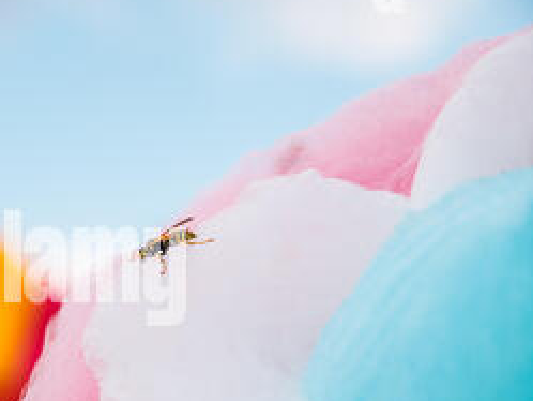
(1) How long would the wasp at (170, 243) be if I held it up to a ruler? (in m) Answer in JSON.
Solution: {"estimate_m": 0.016}
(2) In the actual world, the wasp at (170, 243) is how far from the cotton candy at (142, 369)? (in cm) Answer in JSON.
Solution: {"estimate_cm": 3.7}
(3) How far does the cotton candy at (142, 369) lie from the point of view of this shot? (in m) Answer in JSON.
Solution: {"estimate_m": 0.387}
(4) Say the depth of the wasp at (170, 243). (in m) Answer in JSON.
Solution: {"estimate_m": 0.408}
